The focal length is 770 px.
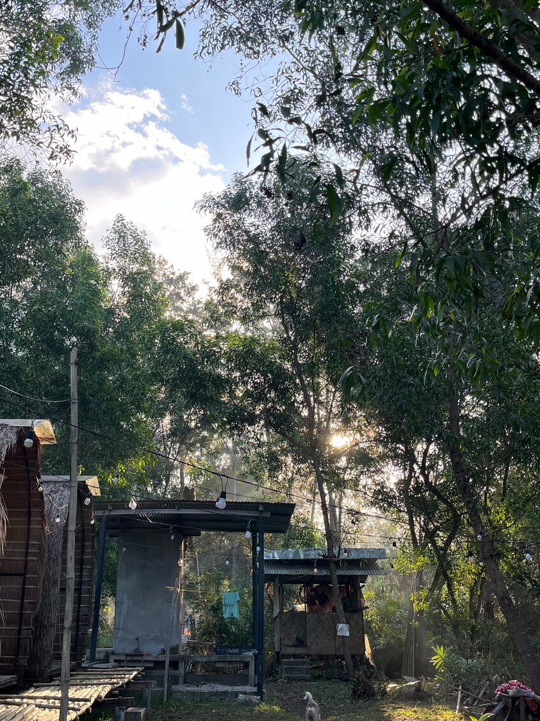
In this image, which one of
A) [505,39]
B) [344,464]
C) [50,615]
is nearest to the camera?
[505,39]

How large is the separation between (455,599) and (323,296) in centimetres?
656

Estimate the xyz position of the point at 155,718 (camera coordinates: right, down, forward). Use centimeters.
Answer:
(-165, 517, 1101)

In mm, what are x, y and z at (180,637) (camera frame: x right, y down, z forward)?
(-1829, 5635, 15559)

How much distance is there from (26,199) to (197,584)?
13171 mm

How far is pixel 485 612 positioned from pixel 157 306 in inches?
467

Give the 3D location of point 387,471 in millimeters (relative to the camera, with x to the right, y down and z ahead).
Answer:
(2535, 2397, 16803)

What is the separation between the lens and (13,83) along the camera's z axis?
27.2 feet

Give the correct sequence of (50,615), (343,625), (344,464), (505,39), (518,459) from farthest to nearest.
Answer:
1. (344,464)
2. (343,625)
3. (518,459)
4. (50,615)
5. (505,39)

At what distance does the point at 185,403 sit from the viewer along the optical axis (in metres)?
18.0

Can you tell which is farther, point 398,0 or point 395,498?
point 395,498

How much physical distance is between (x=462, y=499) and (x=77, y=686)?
281 inches

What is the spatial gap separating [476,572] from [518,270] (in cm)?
1091

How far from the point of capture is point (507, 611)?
12116 mm

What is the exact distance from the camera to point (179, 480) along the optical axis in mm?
28802

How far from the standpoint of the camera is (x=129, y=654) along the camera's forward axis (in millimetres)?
14368

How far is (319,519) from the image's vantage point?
48.3 meters

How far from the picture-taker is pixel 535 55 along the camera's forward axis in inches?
160

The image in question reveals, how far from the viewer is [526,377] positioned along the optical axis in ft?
34.2

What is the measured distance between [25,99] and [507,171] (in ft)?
19.7

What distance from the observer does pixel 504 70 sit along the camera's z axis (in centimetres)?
413

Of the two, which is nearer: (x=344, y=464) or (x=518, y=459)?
(x=518, y=459)
